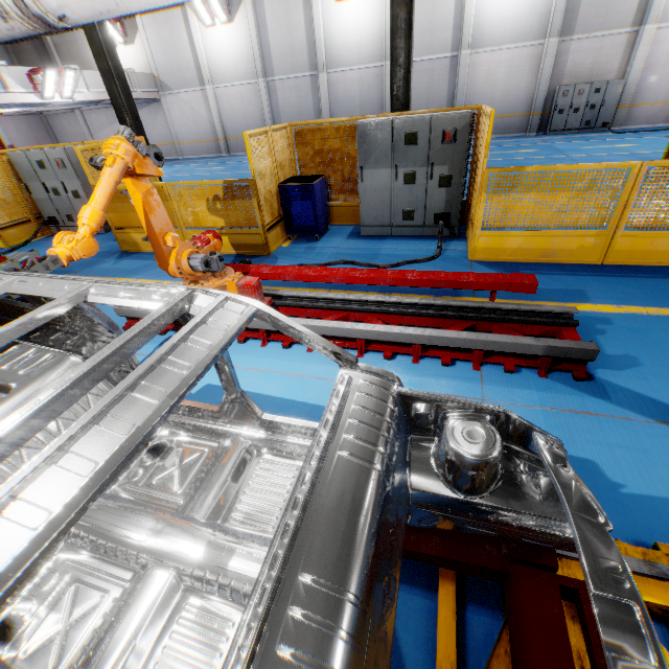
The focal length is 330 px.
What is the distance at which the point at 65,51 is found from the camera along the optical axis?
23719mm

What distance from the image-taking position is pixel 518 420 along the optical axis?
180 centimetres

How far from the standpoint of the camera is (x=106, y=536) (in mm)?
2078

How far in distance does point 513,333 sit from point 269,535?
3.30m

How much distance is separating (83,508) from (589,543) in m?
1.82

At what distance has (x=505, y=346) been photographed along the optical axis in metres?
3.45

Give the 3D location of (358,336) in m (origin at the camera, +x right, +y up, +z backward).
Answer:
(0.27, -0.02, -3.90)

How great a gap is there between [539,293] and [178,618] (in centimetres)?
535

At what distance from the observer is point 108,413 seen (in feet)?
3.48

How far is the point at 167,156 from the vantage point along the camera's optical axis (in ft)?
85.5

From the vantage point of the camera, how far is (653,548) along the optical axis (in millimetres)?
2143

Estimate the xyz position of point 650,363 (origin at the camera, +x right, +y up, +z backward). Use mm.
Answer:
(3329, -303, -3521)

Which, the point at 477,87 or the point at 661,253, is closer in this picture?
the point at 661,253

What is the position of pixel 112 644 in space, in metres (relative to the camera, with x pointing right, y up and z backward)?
(-1.12, -1.56, -1.69)

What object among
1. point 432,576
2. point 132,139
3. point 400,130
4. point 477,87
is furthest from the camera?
point 477,87

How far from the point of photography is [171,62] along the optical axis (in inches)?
867

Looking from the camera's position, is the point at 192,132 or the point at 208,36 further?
the point at 192,132

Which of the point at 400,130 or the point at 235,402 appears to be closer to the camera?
the point at 235,402

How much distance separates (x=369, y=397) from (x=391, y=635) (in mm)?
985

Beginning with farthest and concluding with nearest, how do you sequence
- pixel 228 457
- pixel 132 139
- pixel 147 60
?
1. pixel 147 60
2. pixel 132 139
3. pixel 228 457

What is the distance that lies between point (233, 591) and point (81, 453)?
4.54 feet

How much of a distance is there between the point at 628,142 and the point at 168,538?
812 inches

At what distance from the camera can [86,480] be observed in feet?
2.93
